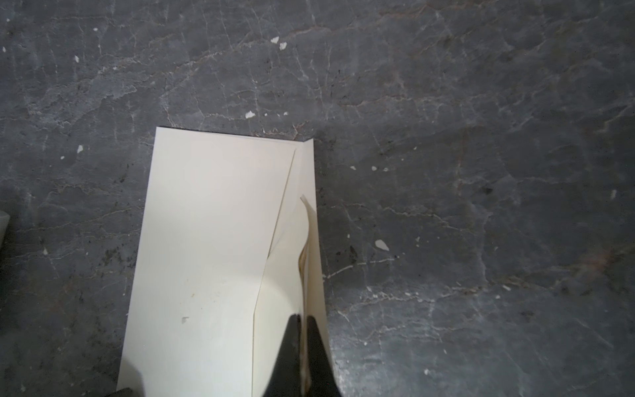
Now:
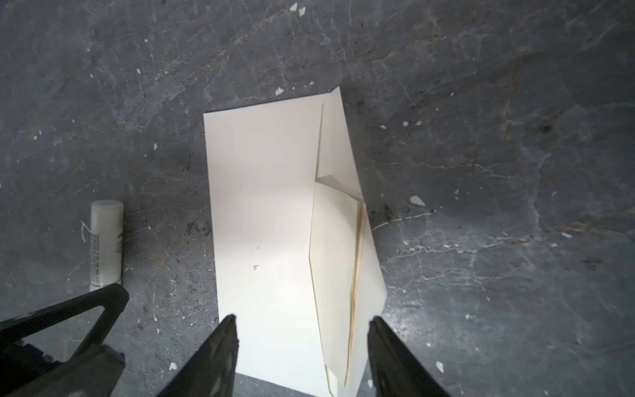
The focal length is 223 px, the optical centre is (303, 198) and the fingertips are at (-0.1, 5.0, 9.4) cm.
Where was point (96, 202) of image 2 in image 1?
out of view
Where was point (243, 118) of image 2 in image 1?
[204, 144]
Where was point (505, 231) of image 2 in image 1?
[458, 281]
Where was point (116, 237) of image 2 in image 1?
out of view
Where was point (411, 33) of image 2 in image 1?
[382, 88]
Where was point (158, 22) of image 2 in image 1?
[116, 15]
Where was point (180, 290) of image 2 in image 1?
[74, 343]
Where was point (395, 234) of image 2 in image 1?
[359, 279]
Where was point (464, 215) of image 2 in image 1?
[424, 263]
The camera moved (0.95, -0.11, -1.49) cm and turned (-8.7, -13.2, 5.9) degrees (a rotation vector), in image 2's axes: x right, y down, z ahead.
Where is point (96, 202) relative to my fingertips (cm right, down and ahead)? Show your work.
Match in image 1: out of view, so can't triangulate
Depth ~ 22.6 cm
Right of the camera ~ -21.1 cm
Down from the camera ~ 0.3 cm
From the fingertips = (right, down, depth) - fingertips = (-21.1, 0.3, 22.6) - (-0.1, 5.0, 9.4) = (-21.0, -4.7, 13.2) cm
Between the fingers? no
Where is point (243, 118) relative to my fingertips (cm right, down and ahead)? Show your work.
Match in image 1: (204, 144)
Lens distortion: small
Corrected for the turn = (204, 144) rotated by (8.7, 13.2, -5.9) degrees = (251, 120)
Parallax in x = 251 - 243 = 8 px, too small to triangulate
Depth ~ 18.0 cm
Right of the camera ~ -4.9 cm
Down from the camera ~ -6.1 cm
From the fingertips = (right, down, depth) - fingertips = (-4.9, -6.1, 18.0) - (-0.1, 5.0, 9.4) = (-4.8, -11.1, 8.6) cm
Between the fingers? no
